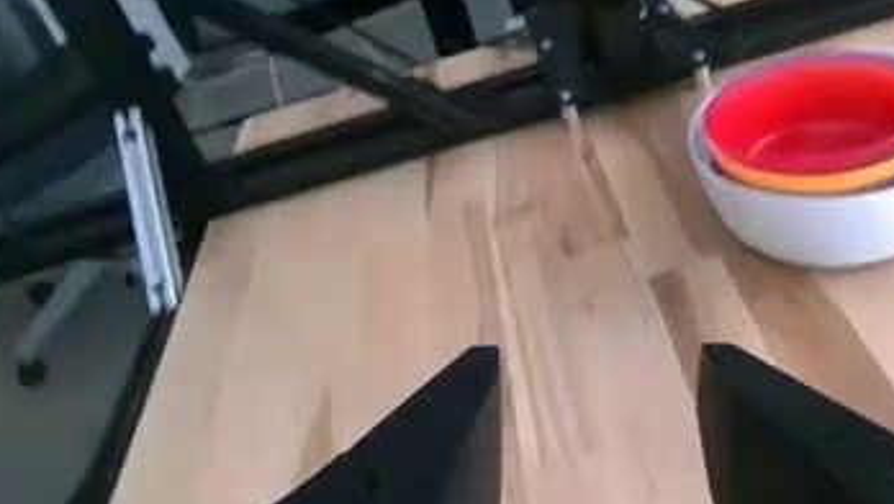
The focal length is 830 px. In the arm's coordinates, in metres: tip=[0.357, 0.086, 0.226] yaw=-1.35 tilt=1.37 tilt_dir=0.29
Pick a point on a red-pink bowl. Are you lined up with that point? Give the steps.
Red-pink bowl: pixel (818, 114)
Where the gripper would land if lowered straight down: below the image
Error right in the image ≈ 0.110 m
Error up in the image ≈ 0.375 m
Image right, in the arm's axes = (cos(yaw), sin(yaw)) = (cos(-1.35), sin(-1.35)) = (0.219, -0.976)
Image up, in the arm's axes = (-sin(yaw), cos(yaw)) = (0.976, 0.219)
Move = error right × image right + error up × image up = 0.110 × (0.219, -0.976) + 0.375 × (0.976, 0.219) = (0.390, -0.025) m
New position = tip + move = (0.357, 0.086) + (0.390, -0.025) = (0.747, 0.061) m
Distance to move = √(0.390² + (-0.025)²) = 0.391 m
Lined up (within 0.02 m)? 0.391 ≥ 0.02, so no
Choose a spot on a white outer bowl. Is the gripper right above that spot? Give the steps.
White outer bowl: pixel (836, 207)
Where the gripper would land if lowered straight down: below the image
Error right in the image ≈ 0.091 m
Error up in the image ≈ 0.272 m
Image right, in the arm's axes = (cos(yaw), sin(yaw)) = (cos(-1.35), sin(-1.35)) = (0.219, -0.976)
Image up, in the arm's axes = (-sin(yaw), cos(yaw)) = (0.976, 0.219)
Move = error right × image right + error up × image up = 0.091 × (0.219, -0.976) + 0.272 × (0.976, 0.219) = (0.285, -0.029) m
New position = tip + move = (0.357, 0.086) + (0.285, -0.029) = (0.642, 0.057) m
Distance to move = √(0.285² + (-0.029)²) = 0.286 m
Lined up (within 0.02 m)? 0.286 ≥ 0.02, so no
